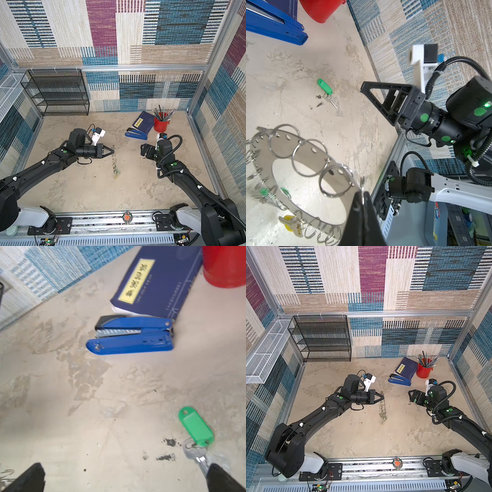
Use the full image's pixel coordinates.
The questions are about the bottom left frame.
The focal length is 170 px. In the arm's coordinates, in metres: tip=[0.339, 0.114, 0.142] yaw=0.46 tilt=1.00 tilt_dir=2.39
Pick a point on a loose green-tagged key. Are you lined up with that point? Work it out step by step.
Loose green-tagged key: pixel (196, 428)
Going straight down, the gripper lands at: (176, 470)
Error right in the picture ≈ 0.030 m
Error up in the picture ≈ 0.041 m
Picture right, in the arm's axes = (cos(yaw), sin(yaw)) = (cos(0.46), sin(0.46)) = (0.896, 0.444)
Picture up, in the arm's axes = (-sin(yaw), cos(yaw)) = (-0.444, 0.896)
Move = error right × picture right + error up × picture up = 0.030 × (0.896, 0.444) + 0.041 × (-0.444, 0.896) = (0.009, 0.050) m
New position = tip + move = (0.339, 0.114) + (0.009, 0.050) = (0.348, 0.164) m
Length of the move = √(0.009² + 0.050²) = 0.051 m
Lined up (within 0.02 m)? 0.051 ≥ 0.02, so no
